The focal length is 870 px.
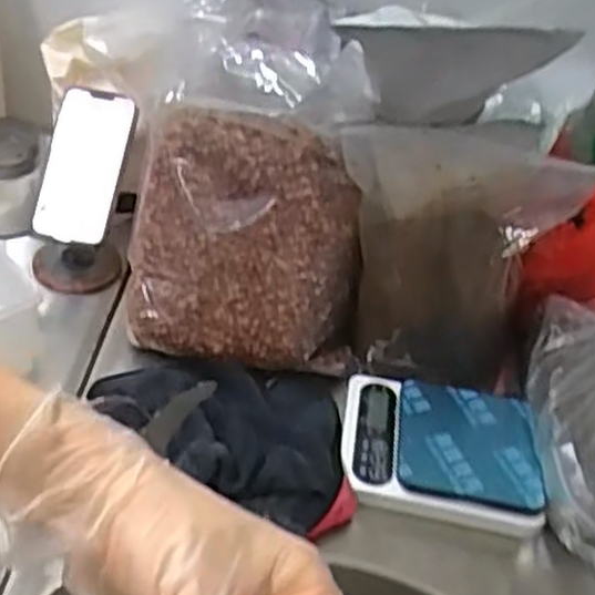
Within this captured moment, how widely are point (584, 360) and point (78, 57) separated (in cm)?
60.0

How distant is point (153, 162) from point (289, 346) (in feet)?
0.690

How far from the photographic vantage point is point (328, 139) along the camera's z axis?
79.3 cm

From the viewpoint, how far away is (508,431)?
2.637 feet

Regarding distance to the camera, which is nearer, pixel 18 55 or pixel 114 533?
pixel 114 533

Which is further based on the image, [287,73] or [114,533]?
[287,73]

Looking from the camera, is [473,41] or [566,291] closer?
[473,41]

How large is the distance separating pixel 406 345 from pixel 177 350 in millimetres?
219

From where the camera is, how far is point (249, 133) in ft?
2.489

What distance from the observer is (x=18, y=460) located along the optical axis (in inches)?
12.99

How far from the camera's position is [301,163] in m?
0.765

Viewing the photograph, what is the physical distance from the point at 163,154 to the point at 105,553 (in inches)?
20.27

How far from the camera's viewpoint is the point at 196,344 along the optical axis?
0.809 metres

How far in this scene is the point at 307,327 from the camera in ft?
2.576

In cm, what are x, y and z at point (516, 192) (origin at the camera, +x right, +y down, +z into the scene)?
(18.9, -9.1, 75.7)

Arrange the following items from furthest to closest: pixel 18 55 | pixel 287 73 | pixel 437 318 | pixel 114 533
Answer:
pixel 18 55 > pixel 437 318 > pixel 287 73 > pixel 114 533

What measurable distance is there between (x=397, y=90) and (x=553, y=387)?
285 mm

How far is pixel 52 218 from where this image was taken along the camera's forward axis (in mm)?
849

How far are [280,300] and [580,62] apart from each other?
537 mm

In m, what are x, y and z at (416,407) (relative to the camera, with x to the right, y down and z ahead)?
(0.108, 0.100, 0.808)

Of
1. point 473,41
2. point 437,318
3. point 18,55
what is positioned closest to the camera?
point 473,41

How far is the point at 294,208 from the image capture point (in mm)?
774

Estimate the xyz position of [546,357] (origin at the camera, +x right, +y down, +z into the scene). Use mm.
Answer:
(221, 52, 788)
